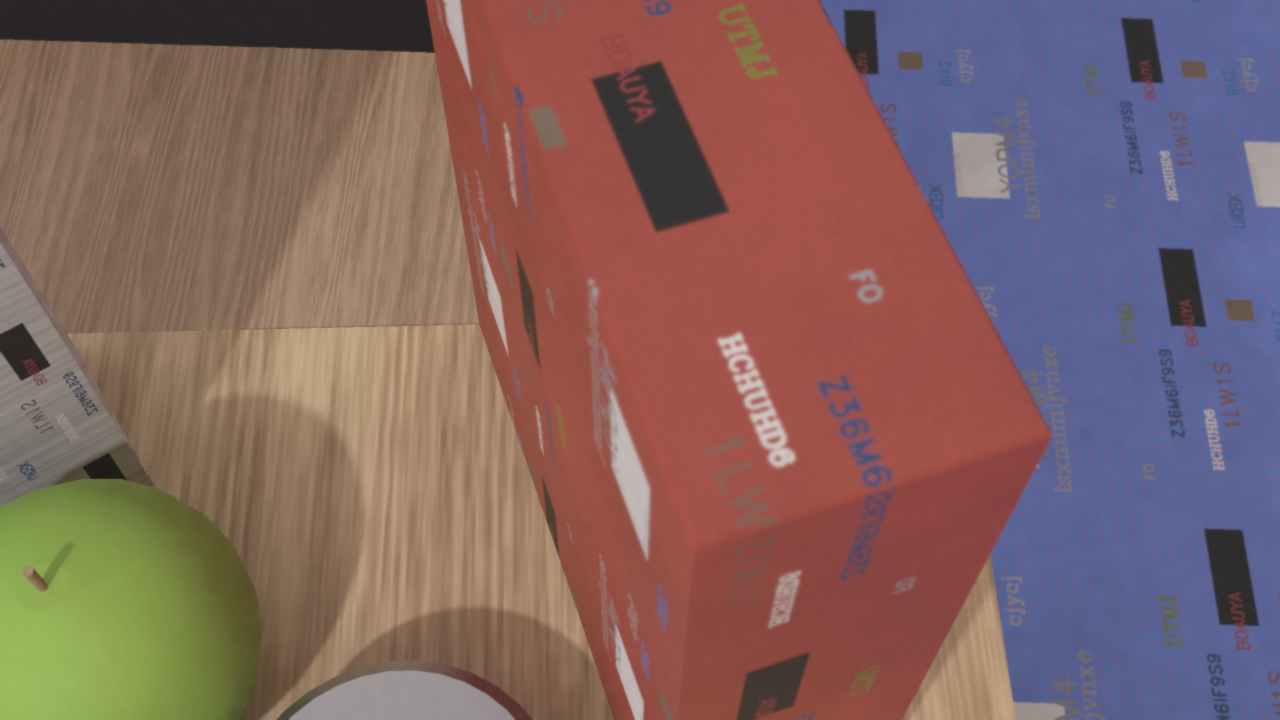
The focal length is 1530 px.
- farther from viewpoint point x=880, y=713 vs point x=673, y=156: Point x=880, y=713.
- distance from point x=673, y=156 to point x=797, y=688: 11 cm.
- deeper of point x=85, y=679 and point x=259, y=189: Point x=259, y=189.
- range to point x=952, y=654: 43 cm.
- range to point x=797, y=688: 30 cm.
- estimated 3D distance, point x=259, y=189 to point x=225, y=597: 18 cm.
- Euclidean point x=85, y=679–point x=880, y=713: 18 cm.
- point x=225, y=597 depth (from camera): 38 cm.
